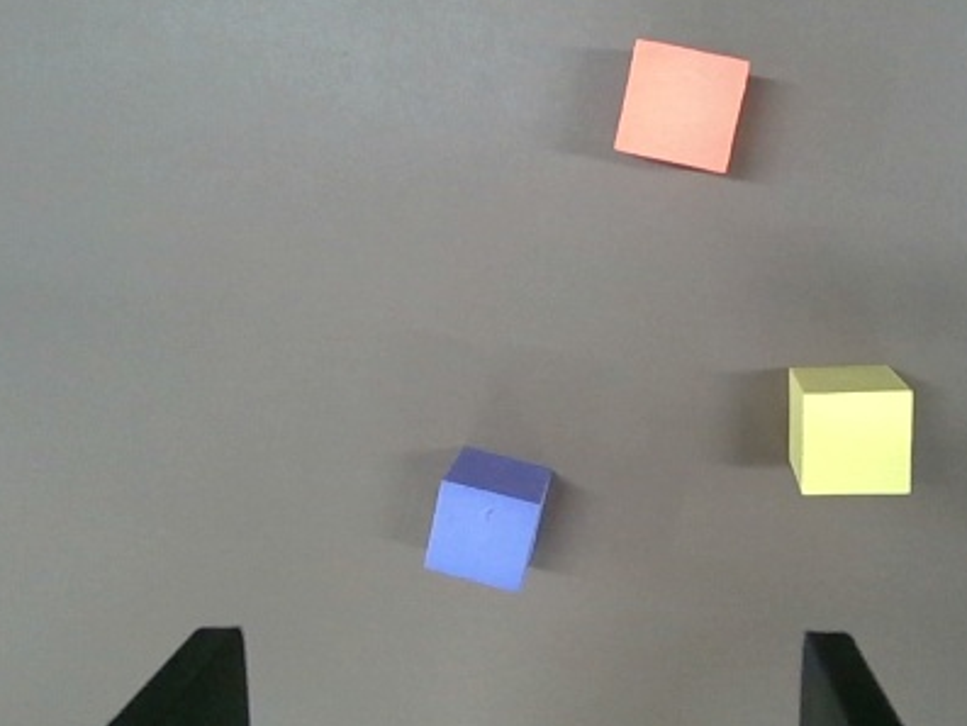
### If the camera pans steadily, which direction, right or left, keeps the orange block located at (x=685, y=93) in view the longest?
right

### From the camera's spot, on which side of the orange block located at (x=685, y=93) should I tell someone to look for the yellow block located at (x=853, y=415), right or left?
right

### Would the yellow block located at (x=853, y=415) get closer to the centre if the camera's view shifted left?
no

